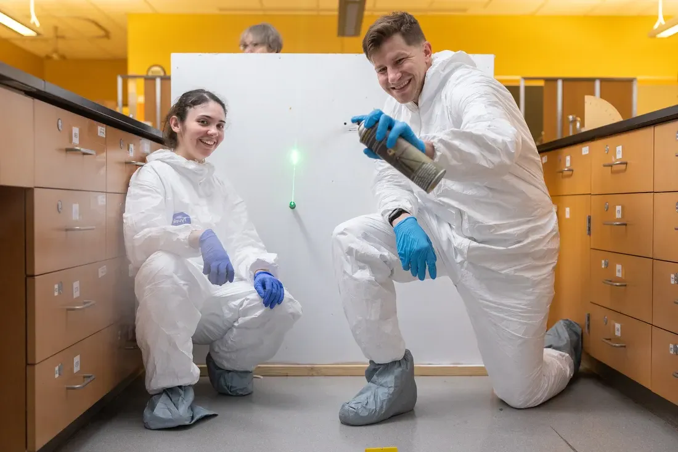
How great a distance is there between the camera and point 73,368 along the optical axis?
53.1 inches

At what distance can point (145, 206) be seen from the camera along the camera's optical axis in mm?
1583

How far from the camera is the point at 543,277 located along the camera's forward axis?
1.58 m

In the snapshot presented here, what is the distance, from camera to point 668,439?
1423mm

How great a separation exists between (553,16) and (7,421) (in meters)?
6.37

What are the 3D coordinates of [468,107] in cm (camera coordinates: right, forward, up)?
(32, 137, 29)

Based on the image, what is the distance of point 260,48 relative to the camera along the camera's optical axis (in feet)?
8.98

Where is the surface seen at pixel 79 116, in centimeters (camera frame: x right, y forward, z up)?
(-64, 138, 27)

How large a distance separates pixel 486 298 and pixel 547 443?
15.4 inches

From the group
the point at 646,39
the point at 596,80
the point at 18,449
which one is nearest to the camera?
the point at 18,449

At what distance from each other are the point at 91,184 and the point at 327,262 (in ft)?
2.87

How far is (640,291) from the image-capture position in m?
1.66

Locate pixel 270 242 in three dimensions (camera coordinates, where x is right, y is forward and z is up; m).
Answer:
(-0.25, 2.04, -0.06)

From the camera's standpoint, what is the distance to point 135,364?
1788mm

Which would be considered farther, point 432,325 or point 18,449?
point 432,325

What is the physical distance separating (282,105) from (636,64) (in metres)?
5.50

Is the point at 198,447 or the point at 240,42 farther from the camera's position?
the point at 240,42

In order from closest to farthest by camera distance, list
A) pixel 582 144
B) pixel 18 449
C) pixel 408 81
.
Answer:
pixel 18 449, pixel 408 81, pixel 582 144

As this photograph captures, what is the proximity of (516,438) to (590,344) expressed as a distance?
70 cm

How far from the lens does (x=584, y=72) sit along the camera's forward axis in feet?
20.0

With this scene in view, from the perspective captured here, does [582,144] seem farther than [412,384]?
Yes

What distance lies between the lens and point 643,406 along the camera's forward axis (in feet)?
5.54

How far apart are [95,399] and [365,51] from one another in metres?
1.20
